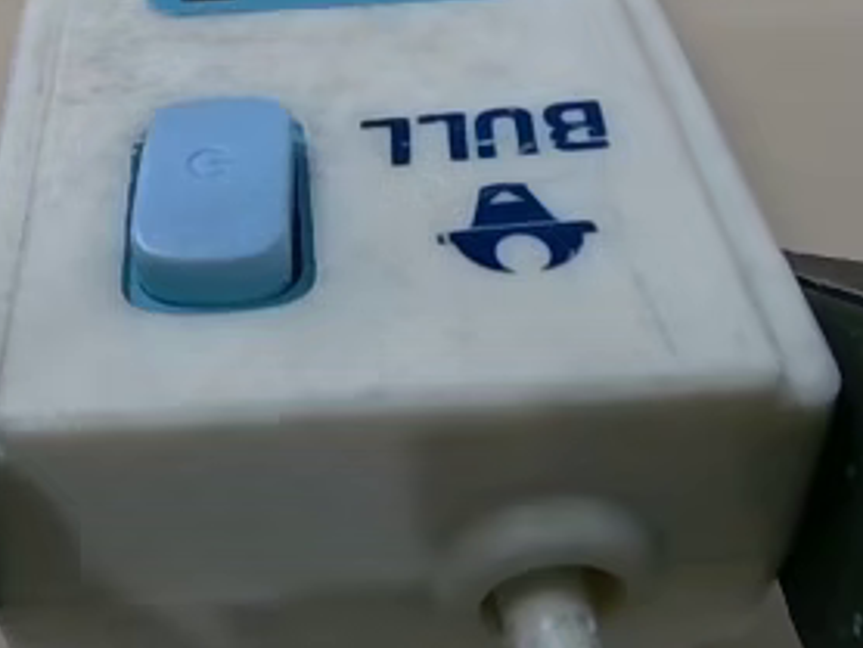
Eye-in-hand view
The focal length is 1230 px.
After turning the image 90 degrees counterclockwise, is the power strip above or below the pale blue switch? Above.
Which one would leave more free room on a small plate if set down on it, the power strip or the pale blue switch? The pale blue switch.
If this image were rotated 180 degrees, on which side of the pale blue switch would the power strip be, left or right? Left.
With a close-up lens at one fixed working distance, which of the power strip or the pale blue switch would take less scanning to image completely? The pale blue switch.
